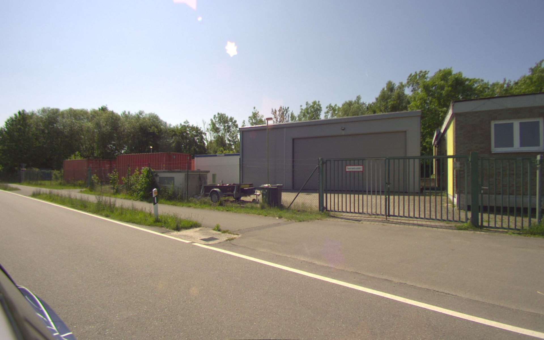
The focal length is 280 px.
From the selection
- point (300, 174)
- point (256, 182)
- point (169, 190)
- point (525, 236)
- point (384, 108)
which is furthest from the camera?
point (384, 108)

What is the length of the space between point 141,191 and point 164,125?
2079 inches

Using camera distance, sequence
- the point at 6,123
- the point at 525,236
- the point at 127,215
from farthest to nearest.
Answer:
the point at 6,123
the point at 127,215
the point at 525,236

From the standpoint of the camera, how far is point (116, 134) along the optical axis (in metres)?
63.8

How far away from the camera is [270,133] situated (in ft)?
65.7

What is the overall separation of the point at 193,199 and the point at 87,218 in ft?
17.9

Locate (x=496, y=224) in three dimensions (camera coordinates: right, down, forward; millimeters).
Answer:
(6371, 1503, 7863)

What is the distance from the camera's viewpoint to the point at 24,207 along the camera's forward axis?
13.6 meters

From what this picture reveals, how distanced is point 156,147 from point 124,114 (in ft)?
43.7

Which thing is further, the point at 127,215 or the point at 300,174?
the point at 300,174

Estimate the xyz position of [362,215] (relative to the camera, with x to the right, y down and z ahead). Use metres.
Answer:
(3.24, 1.53, 9.68)

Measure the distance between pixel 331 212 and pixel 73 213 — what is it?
33.1 ft

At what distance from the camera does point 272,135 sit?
19.9m

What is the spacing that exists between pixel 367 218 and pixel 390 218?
2.57ft

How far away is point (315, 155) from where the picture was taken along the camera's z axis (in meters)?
18.6

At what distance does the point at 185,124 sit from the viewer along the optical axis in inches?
2588

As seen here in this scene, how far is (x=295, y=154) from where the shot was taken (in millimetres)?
19260

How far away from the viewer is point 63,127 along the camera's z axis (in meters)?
59.7

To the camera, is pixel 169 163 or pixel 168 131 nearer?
pixel 169 163

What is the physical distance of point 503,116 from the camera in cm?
981

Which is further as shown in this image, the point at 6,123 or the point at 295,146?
the point at 6,123

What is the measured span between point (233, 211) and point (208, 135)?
199 ft

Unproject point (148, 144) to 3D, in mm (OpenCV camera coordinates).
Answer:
(-25558, -5161, 60544)
